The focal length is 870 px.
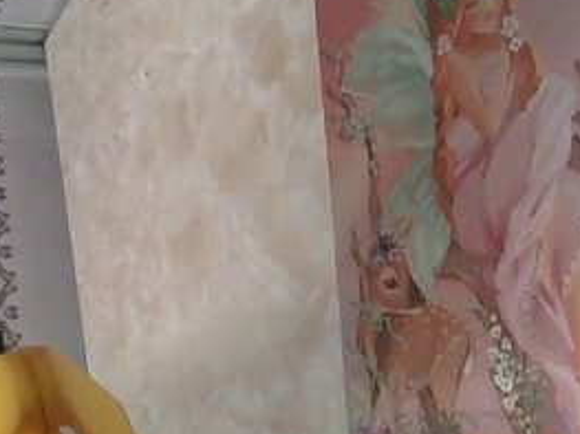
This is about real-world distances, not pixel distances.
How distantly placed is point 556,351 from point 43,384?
15.7 centimetres

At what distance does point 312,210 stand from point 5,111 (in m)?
0.504

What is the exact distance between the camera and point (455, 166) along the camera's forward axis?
0.842 feet

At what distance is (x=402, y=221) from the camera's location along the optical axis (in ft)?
0.903

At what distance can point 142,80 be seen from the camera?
2.071 ft

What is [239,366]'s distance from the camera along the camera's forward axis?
0.524m

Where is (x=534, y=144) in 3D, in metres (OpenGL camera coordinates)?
(0.061, 0.019, -0.234)

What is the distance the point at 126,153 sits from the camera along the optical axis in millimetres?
657

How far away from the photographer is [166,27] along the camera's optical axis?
0.594 m

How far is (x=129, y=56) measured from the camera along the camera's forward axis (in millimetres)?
649

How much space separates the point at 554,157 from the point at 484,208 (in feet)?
0.085

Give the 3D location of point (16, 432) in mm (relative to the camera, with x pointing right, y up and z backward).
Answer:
(-33, -26, -102)

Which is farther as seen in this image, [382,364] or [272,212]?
[272,212]

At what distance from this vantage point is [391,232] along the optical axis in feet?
0.915

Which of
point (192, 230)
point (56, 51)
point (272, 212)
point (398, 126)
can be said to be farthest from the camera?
point (56, 51)

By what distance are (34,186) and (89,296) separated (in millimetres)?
171

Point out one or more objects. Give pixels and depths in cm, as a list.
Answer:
- tin box (572,175): 22.5 cm

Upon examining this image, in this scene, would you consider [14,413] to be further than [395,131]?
No
